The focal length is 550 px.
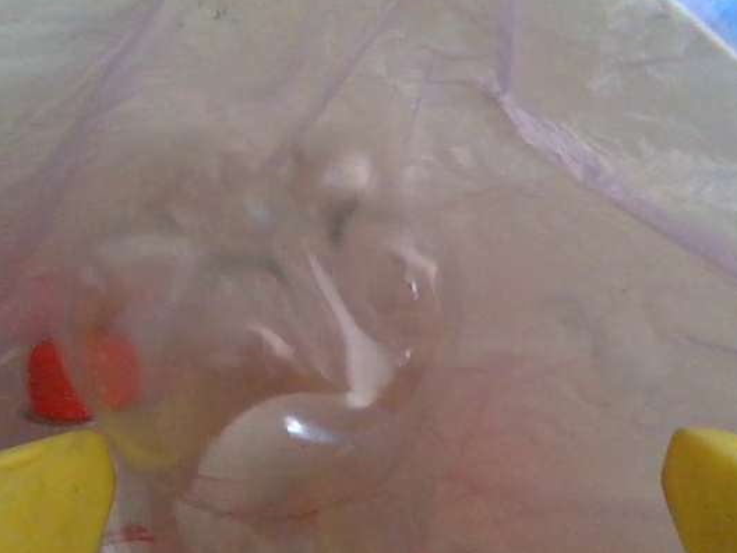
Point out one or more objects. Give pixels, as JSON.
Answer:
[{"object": "clear bottle", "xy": [300, 381]}, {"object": "pink bag", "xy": [600, 130]}, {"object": "red cap", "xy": [59, 381]}]

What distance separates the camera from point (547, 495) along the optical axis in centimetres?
15.7

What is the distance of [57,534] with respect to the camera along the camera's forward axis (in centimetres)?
8.3

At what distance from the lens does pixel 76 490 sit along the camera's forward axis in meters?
0.09

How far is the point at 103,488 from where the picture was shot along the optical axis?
95mm

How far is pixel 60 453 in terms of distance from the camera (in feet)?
0.28

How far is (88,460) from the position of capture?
0.09 metres
